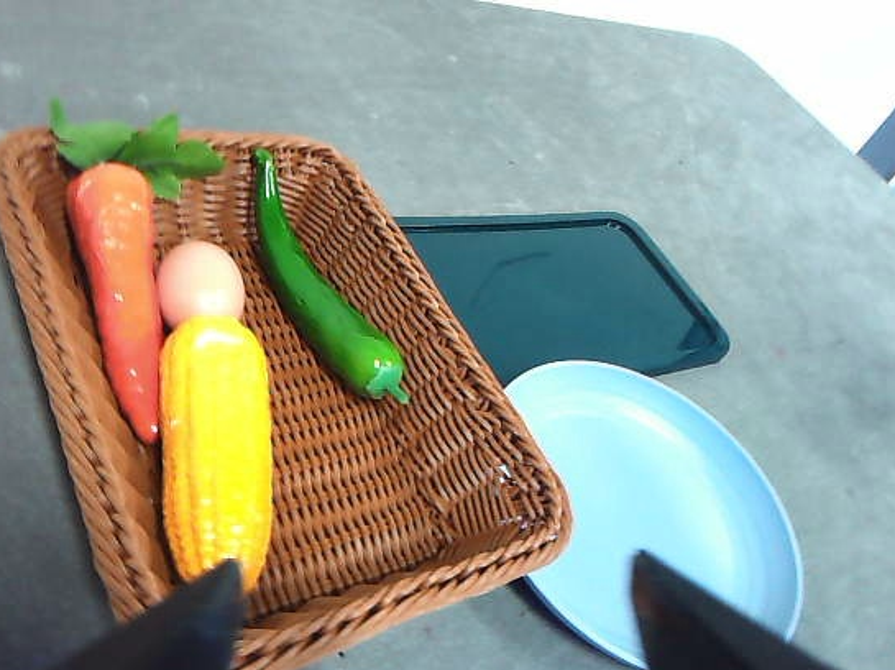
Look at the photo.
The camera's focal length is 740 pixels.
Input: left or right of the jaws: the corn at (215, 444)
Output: Left.
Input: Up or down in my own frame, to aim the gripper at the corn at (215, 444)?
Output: Down.
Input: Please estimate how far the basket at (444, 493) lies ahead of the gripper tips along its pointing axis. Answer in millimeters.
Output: About 233 millimeters.
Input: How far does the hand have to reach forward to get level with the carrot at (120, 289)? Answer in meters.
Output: About 0.238 meters.
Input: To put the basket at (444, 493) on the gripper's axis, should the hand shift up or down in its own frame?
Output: Down.
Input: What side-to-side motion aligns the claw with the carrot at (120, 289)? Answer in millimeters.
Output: 149 millimeters left.
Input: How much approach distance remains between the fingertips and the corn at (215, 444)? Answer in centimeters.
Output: About 17.4 centimeters.
